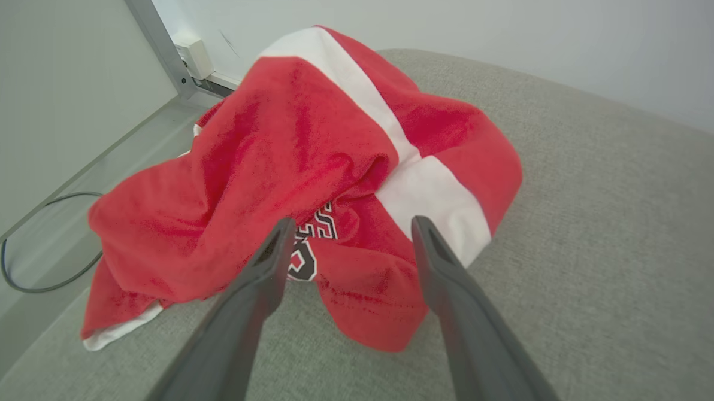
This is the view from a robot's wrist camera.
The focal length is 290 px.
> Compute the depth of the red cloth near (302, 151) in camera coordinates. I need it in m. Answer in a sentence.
Looking through the camera, the red cloth near (302, 151) is about 0.147 m away.
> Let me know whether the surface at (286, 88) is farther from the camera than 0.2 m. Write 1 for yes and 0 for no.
0
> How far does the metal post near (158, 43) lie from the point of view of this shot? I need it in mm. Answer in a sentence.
The metal post near (158, 43) has a depth from the camera of 619 mm.
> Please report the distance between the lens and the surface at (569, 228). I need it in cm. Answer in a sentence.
In this image, the depth of the surface at (569, 228) is roughly 15.5 cm.
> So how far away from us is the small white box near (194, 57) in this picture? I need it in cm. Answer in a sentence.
The small white box near (194, 57) is at a depth of 67.5 cm.
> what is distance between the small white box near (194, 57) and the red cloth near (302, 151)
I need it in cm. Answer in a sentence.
The red cloth near (302, 151) lies at a distance from the small white box near (194, 57) of about 70.5 cm.
